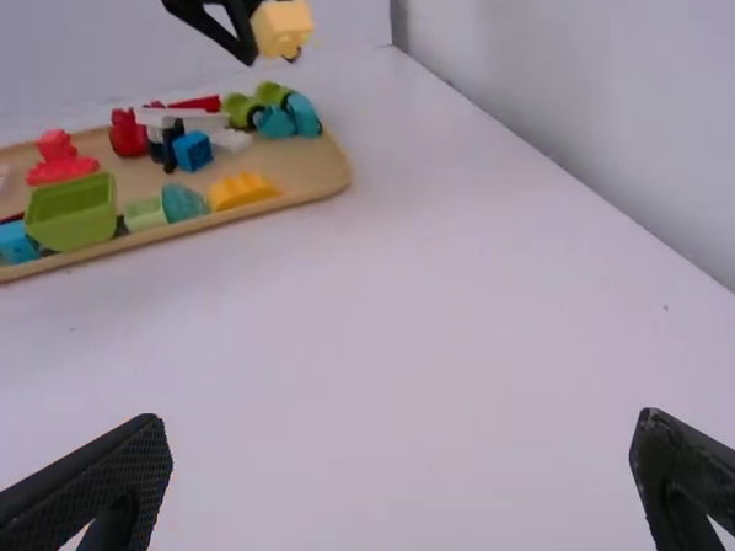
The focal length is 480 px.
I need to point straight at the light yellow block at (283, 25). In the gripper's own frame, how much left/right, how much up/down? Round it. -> To center the light yellow block at (283, 25) on the tool axis, the gripper moves 7 cm to the left and 7 cm up.
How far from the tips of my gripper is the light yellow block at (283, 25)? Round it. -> The light yellow block at (283, 25) sits 28 cm from the gripper's fingertips.
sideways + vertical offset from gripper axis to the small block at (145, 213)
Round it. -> The in-plane displacement from the gripper axis to the small block at (145, 213) amounts to 22 cm to the left and 7 cm down.
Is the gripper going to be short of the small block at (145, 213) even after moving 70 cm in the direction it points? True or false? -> false
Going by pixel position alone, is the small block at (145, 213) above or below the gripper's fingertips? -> In the picture, the small block at (145, 213) is above the gripper's fingertips.
